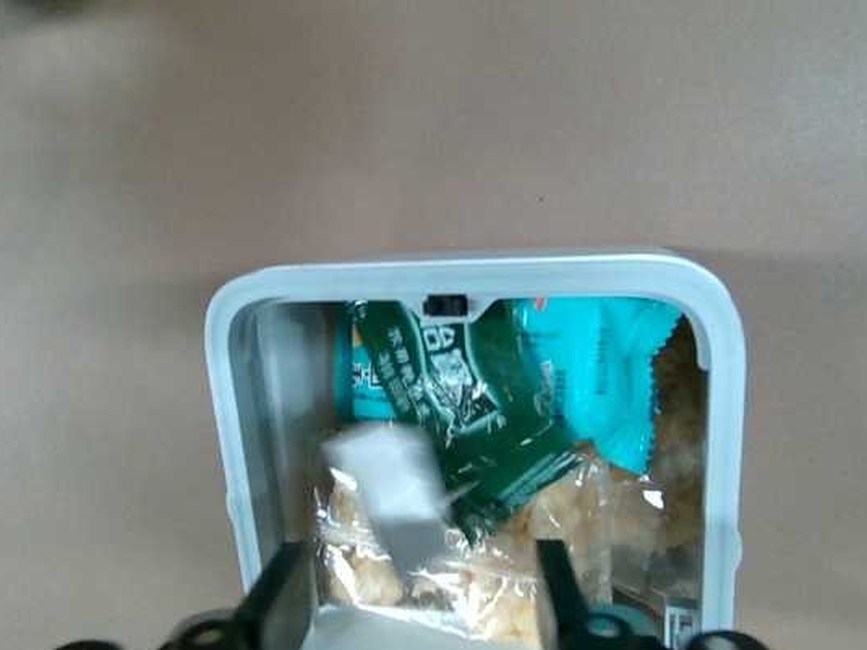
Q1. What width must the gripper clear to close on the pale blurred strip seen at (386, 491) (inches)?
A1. Around 1.1in.

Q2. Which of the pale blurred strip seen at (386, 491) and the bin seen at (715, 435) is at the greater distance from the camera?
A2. The pale blurred strip.

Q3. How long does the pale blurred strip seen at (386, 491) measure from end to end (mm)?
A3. Around 49mm.

